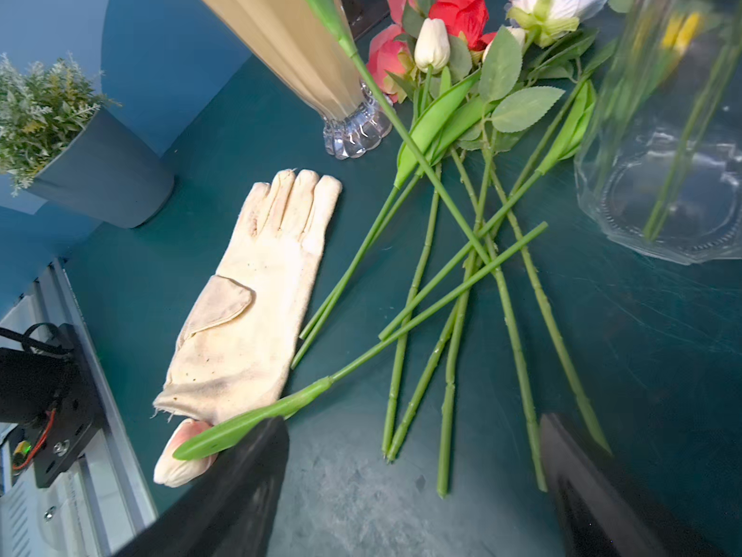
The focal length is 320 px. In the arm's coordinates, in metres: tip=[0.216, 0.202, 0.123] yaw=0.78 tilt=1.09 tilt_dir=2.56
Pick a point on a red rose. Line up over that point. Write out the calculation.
Red rose: pixel (461, 9)
Spot straight below the gripper: (480, 463)
Error right in the picture: about 0.036 m (measured parallel to the ground, though from here the point appears left of the landing spot)
Error up in the picture: about 0.354 m
Picture right, in the arm's axes = (cos(yaw), sin(yaw)) = (cos(0.78), sin(0.78)) = (0.711, 0.703)
Picture up, in the arm's axes = (-sin(yaw), cos(yaw)) = (-0.703, 0.711)
Move = error right * picture right + error up * picture up = 0.036 * (0.711, 0.703) + 0.354 * (-0.703, 0.711) = (-0.223, 0.277) m
Target = tip + move = (0.216, 0.202) + (-0.223, 0.277) = (-0.007, 0.479) m
Distance to move = sqrt((-0.223)^2 + 0.277^2) = 0.356 m
Lined up before the move (within 0.02 m)? 0.356 >= 0.02, so no
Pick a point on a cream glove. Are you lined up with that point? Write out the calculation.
Cream glove: pixel (227, 372)
Spot straight below the gripper: (480, 463)
Error right in the picture: about -0.212 m
Error up in the picture: about 0.065 m
Picture right, in the arm's axes = (cos(yaw), sin(yaw)) = (cos(0.78), sin(0.78)) = (0.711, 0.703)
Picture up, in the arm's axes = (-sin(yaw), cos(yaw)) = (-0.703, 0.711)
Move = error right * picture right + error up * picture up = -0.212 * (0.711, 0.703) + 0.065 * (-0.703, 0.711) = (-0.196, -0.103) m
Target = tip + move = (0.216, 0.202) + (-0.196, -0.103) = (0.020, 0.099) m
Distance to move = sqrt((-0.196)^2 + (-0.103)^2) = 0.221 m
Lined up (within 0.02 m)? 0.221 >= 0.02, so no
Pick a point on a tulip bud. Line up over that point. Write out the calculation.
Tulip bud: pixel (432, 44)
Spot straight below the gripper: (480, 463)
Error right in the picture: about 0.005 m (measured parallel to the ground, though from here the point appears left of the landing spot)
Error up in the picture: about 0.313 m
Picture right, in the arm's axes = (cos(yaw), sin(yaw)) = (cos(0.78), sin(0.78)) = (0.711, 0.703)
Picture up, in the arm's axes = (-sin(yaw), cos(yaw)) = (-0.703, 0.711)
Move = error right * picture right + error up * picture up = 0.005 * (0.711, 0.703) + 0.313 * (-0.703, 0.711) = (-0.216, 0.226) m
Target = tip + move = (0.216, 0.202) + (-0.216, 0.226) = (0.000, 0.428) m
Distance to move = sqrt((-0.216)^2 + 0.226^2) = 0.313 m
Lined up before the move (within 0.02 m)? 0.313 >= 0.02, so no
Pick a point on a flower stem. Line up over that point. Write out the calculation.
Flower stem: pixel (432, 214)
Spot straight below the gripper: (480, 463)
Error right in the picture: about -0.019 m
Error up in the picture: about 0.174 m
Picture right, in the arm's axes = (cos(yaw), sin(yaw)) = (cos(0.78), sin(0.78)) = (0.711, 0.703)
Picture up, in the arm's axes = (-sin(yaw), cos(yaw)) = (-0.703, 0.711)
Move = error right * picture right + error up * picture up = -0.019 * (0.711, 0.703) + 0.174 * (-0.703, 0.711) = (-0.136, 0.110) m
Target = tip + move = (0.216, 0.202) + (-0.136, 0.110) = (0.080, 0.312) m
Distance to move = sqrt((-0.136)^2 + 0.110^2) = 0.175 m
Lined up before the move (within 0.02 m)? 0.175 >= 0.02, so no
